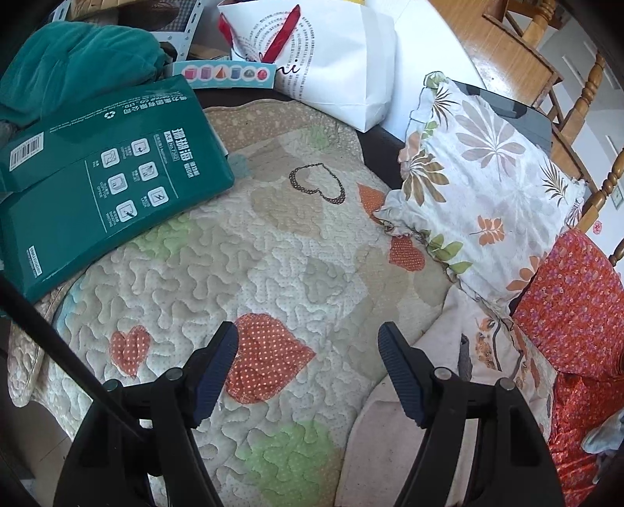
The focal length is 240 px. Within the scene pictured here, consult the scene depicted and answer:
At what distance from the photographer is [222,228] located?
267mm

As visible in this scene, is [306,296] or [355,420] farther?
[306,296]

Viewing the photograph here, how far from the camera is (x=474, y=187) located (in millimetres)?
376

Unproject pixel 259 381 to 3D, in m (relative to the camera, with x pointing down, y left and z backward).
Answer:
(0.109, 0.045, -0.195)

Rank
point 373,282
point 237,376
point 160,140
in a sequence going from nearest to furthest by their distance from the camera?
1. point 237,376
2. point 160,140
3. point 373,282

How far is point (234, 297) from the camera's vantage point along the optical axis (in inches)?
9.09

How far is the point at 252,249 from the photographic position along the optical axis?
27.1 cm

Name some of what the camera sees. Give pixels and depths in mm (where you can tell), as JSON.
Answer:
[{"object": "floral pillow", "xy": [480, 187], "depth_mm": 369}, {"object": "quilted heart-pattern cover", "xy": [273, 254], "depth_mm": 283}, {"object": "green box", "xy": [101, 179]}, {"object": "pale pink small garment", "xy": [394, 429], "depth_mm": 213}, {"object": "white paper bag", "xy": [332, 59], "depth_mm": 359}]

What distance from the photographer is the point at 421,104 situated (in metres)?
0.421

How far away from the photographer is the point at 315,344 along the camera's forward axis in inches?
9.43

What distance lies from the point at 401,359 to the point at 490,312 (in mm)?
509

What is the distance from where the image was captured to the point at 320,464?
0.162 m

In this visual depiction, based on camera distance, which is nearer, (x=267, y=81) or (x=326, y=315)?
(x=326, y=315)

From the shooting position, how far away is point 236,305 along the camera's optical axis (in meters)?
0.228

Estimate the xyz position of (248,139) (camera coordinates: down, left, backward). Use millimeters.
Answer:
(-208, 103, -362)

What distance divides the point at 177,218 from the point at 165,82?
8.43 inches

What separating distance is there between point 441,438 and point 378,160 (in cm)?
59.4

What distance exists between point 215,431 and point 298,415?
0.077 meters
